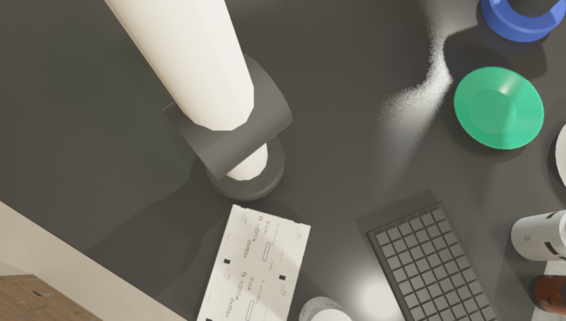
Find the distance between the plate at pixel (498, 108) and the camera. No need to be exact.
around 25 inches

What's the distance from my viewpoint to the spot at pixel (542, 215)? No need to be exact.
around 21 inches

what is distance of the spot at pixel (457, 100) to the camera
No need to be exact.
around 24 inches

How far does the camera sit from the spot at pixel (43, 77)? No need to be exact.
around 26 inches

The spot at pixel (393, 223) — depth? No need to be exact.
around 23 inches

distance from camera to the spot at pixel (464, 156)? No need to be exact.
around 24 inches

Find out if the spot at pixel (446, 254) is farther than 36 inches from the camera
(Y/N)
N

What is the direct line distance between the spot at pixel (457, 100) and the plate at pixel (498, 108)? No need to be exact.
around 3 inches

